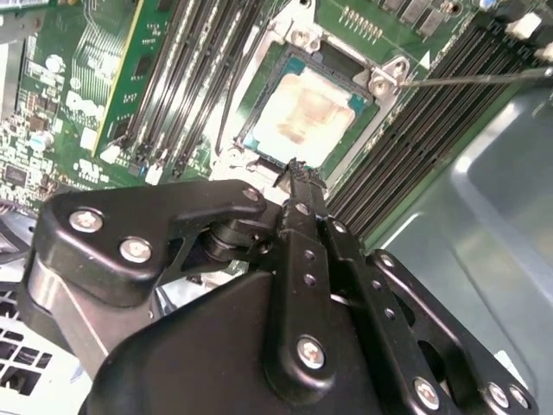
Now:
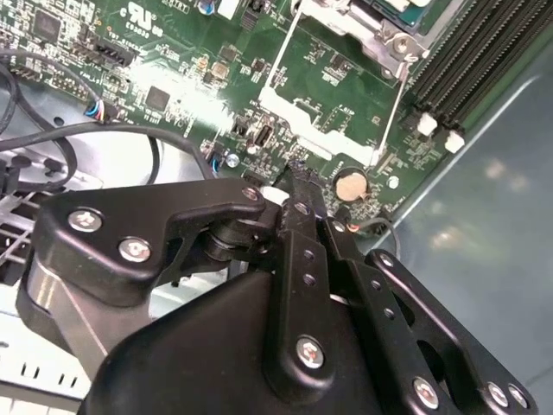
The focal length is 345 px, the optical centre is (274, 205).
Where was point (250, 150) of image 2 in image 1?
hidden
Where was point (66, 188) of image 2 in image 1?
hidden
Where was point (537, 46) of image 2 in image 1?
[423, 187]
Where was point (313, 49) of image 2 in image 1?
hidden
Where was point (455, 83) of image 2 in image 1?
[357, 213]
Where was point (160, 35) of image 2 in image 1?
[107, 180]
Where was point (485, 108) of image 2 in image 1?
[387, 228]
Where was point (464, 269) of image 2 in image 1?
hidden
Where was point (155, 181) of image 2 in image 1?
hidden
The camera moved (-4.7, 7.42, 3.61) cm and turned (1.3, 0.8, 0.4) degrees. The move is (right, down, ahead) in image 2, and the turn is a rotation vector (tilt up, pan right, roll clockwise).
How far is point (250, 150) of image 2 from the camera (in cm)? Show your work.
In image 1: hidden, so can't triangulate
Estimated depth ~ 19.0 cm
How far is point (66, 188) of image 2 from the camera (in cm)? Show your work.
In image 1: hidden, so can't triangulate
Estimated depth ~ 21.7 cm
